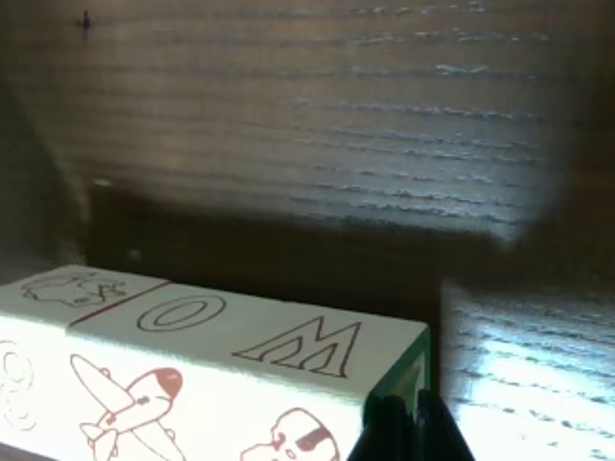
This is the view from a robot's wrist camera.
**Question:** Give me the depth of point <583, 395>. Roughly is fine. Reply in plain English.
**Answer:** Point <583, 395> is at a depth of 0.11 m.

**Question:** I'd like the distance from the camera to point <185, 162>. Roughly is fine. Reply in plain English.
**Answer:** From the viewpoint of this photo, point <185, 162> is 0.14 m away.

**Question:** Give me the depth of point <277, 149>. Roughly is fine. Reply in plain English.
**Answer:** Along the camera's viewing axis, point <277, 149> is 0.13 m out.

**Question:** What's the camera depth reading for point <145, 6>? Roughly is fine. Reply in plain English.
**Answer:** The depth of point <145, 6> is 0.13 m.

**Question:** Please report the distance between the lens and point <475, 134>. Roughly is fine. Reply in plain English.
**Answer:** Looking through the camera, point <475, 134> is about 0.11 m away.

